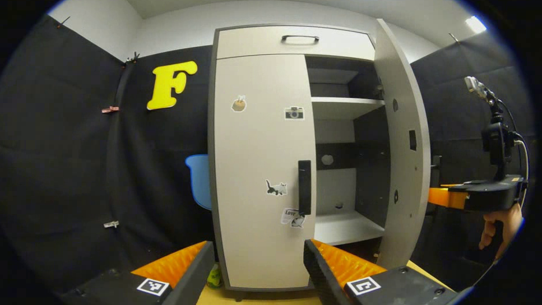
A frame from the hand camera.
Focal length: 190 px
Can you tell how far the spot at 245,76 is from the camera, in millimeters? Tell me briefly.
The estimated depth of the spot at 245,76 from the camera is 468 mm.
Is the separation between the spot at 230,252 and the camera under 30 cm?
no
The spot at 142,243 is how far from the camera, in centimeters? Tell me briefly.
In camera coordinates, the spot at 142,243 has a depth of 77.0 cm.
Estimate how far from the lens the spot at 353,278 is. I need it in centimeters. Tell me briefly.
Relative to the camera, the spot at 353,278 sits at a depth of 7.6 cm.
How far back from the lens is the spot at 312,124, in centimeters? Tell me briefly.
The spot at 312,124 lies at roughly 45.9 cm from the camera.
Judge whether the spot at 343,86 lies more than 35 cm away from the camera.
yes
